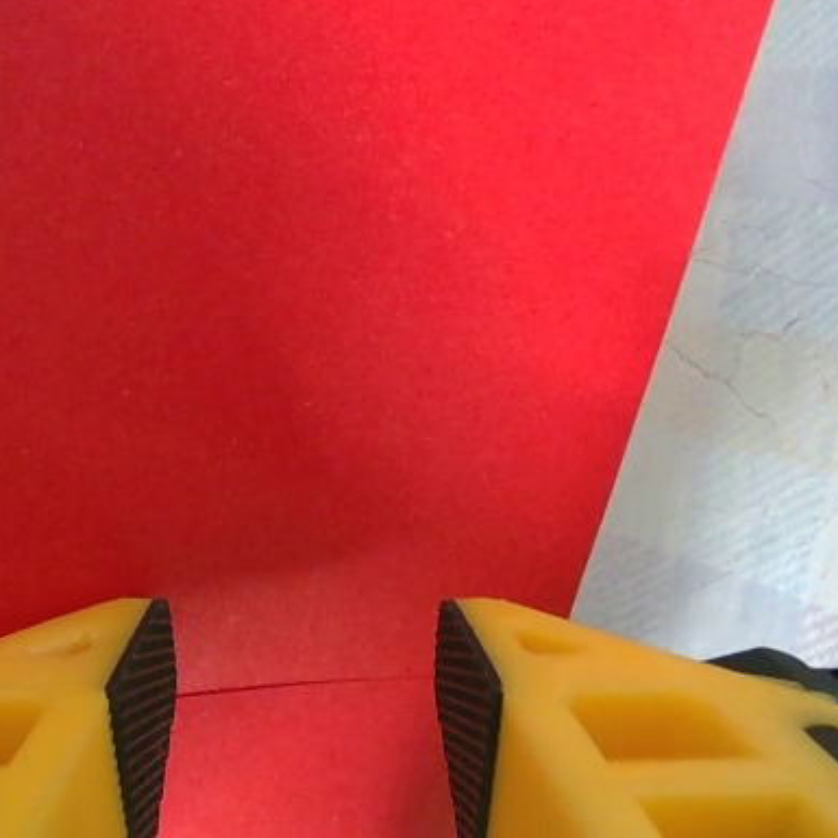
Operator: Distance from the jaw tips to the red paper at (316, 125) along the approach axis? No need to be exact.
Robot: 3 cm.
